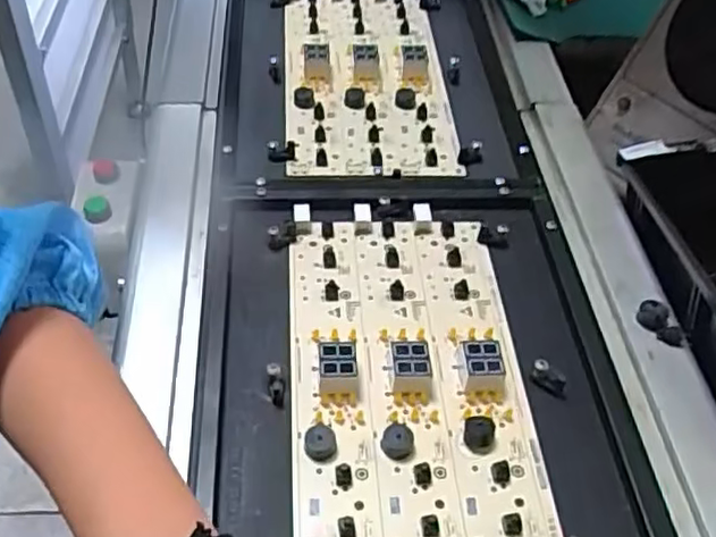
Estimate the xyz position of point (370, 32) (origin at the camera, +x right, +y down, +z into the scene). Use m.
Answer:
(0.011, -0.215, 0.672)

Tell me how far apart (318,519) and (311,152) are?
0.284 metres

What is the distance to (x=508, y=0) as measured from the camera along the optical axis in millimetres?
701

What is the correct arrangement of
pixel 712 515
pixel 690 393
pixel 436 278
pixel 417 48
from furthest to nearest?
pixel 417 48 > pixel 436 278 > pixel 690 393 > pixel 712 515

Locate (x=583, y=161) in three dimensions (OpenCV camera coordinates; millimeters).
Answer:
(169, -80, 560)

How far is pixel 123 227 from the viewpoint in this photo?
0.468m

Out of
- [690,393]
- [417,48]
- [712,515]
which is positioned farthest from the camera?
[417,48]

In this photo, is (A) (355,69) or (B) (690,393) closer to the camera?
(B) (690,393)

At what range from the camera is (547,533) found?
1.169ft

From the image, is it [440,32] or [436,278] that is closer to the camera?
[436,278]

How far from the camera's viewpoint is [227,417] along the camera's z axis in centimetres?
38.4

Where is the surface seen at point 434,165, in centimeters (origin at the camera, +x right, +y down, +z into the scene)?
(5.6, -7.7, 54.7)

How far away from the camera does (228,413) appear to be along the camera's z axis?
0.385 m

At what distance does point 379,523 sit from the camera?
13.87 inches

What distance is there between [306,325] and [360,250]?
2.90 inches

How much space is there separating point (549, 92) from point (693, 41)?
0.113 metres

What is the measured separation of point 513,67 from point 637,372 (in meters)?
0.299

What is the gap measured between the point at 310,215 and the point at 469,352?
153 mm

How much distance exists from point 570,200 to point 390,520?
0.948 feet

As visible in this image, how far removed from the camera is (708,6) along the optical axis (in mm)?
570

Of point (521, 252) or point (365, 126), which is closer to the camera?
point (521, 252)

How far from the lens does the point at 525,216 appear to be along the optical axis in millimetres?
504

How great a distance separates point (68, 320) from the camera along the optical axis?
34.1 cm
